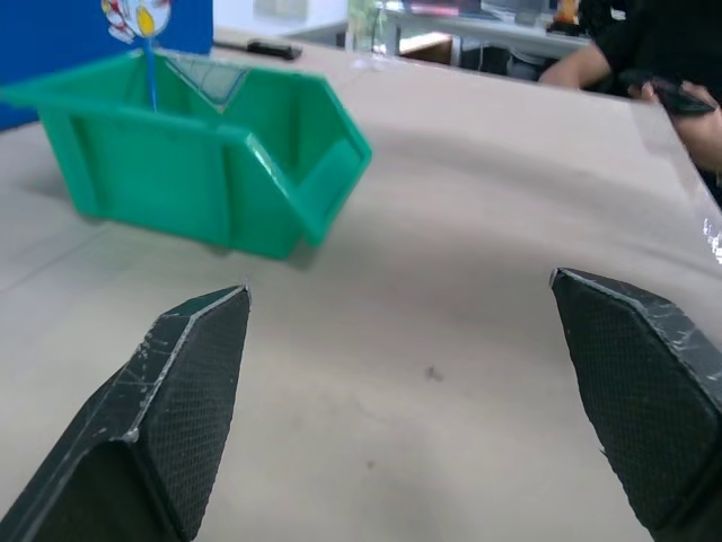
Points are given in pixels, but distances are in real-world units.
Measure the spot at pixel (426, 480) to the spot at pixel (510, 184), straight line. Tell me briefly.

270mm or so.

which of the spot at pixel (301, 223) and the spot at pixel (510, 184) does the camera see from farther away
Tell me briefly.

I'd go with the spot at pixel (510, 184).

what depth is the spot at pixel (291, 150) at
Tell me briefly.

I'd estimate 311mm.

From where this photo was taken, how far away is the spot at pixel (221, 197)? Tell me briefly.

That's 229mm.

Depth order question: does the spot at pixel (426, 480) come after the spot at pixel (77, 207) going away from the camera? Write 1 for yes and 0 for no.

0

The spot at pixel (681, 291) is less than 600mm from camera, true? Write 1 for yes and 0 for no.

1

In three-dimensional space, how far apart are the spot at pixel (301, 223) and the spot at pixel (77, 207)? Tell me briefly.

Around 154mm.

